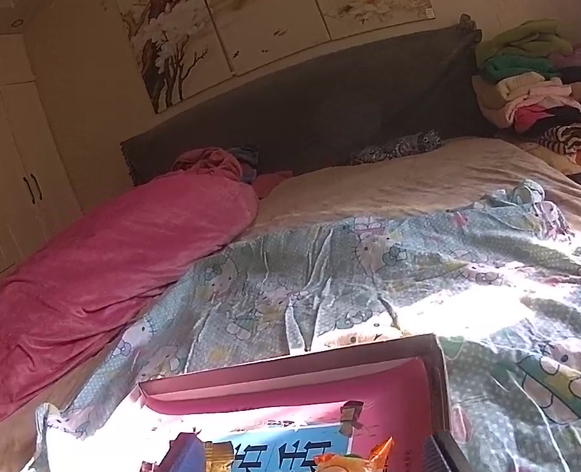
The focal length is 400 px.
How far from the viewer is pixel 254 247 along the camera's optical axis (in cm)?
69.3

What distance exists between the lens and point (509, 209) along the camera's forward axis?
0.537 meters

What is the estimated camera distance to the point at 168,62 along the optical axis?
7.685ft

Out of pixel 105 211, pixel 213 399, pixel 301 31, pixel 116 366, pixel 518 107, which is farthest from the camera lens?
pixel 301 31

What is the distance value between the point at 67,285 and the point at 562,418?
0.795 metres

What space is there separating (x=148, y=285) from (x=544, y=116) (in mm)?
1455

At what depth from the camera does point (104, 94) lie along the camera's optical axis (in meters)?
2.523

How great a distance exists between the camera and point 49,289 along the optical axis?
67.5 centimetres

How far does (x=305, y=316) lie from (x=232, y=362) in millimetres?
103

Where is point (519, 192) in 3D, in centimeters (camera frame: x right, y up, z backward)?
(38.2, 9.4, -59.5)

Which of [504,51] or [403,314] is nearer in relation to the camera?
[403,314]

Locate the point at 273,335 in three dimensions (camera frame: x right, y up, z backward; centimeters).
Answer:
(-2.0, -11.1, -43.3)

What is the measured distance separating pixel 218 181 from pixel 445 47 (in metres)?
1.401

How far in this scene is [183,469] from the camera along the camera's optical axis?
9.3cm

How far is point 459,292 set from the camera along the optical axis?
0.394m

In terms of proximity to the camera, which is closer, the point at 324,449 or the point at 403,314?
the point at 324,449

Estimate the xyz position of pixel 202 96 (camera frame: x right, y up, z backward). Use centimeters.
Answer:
(-54.7, 89.8, -235.7)

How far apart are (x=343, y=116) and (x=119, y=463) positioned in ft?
6.304

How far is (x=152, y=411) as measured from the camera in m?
0.351

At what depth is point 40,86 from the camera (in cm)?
262.8

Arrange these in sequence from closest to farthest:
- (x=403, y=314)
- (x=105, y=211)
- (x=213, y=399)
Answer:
1. (x=213, y=399)
2. (x=403, y=314)
3. (x=105, y=211)

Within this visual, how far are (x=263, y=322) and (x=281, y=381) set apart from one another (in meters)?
0.158

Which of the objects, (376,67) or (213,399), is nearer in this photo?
(213,399)
